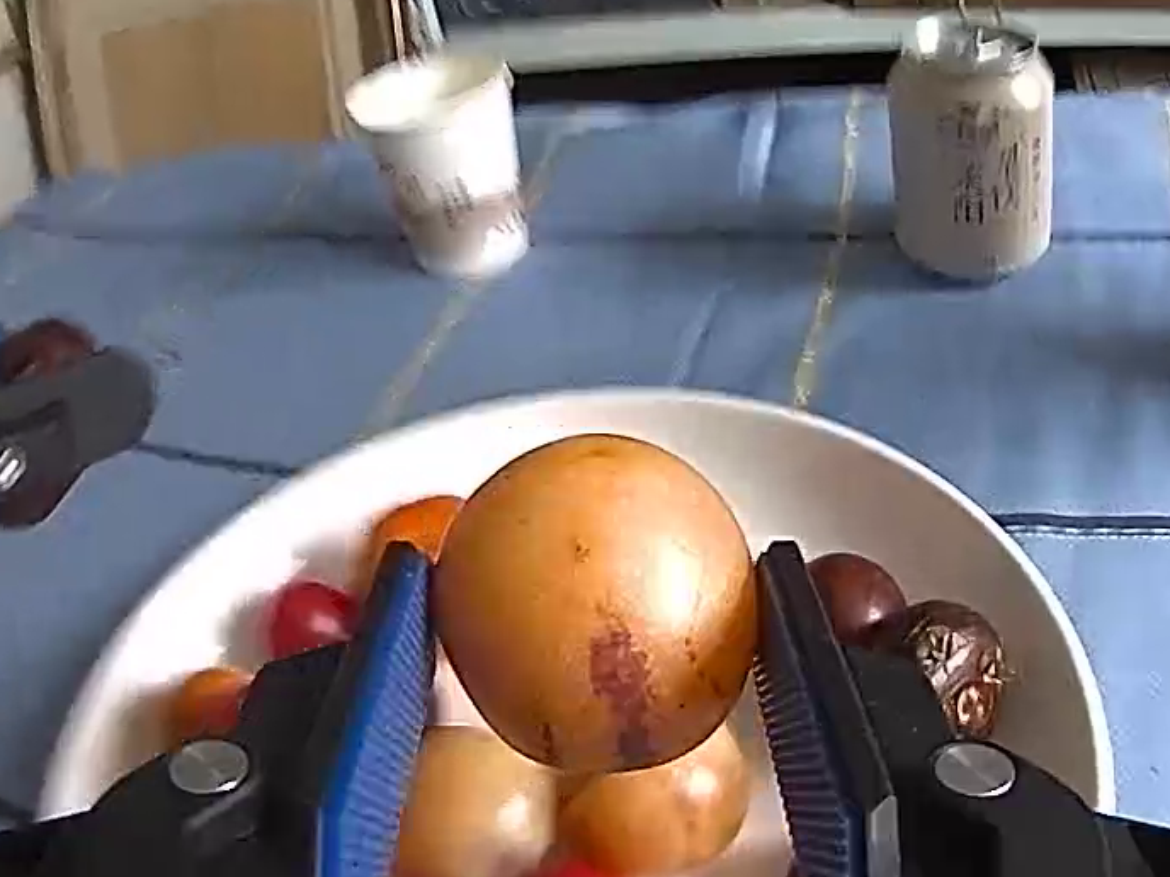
Prompt: How far should the jaws open to grab the paper cup at column 434, row 119? Give it in cm. Round it. Don't use digits.
Response: six centimetres

Prompt: How long is the paper cup at column 434, row 119 please? Give it in cm. Round it. Don't use digits.
Response: ten centimetres

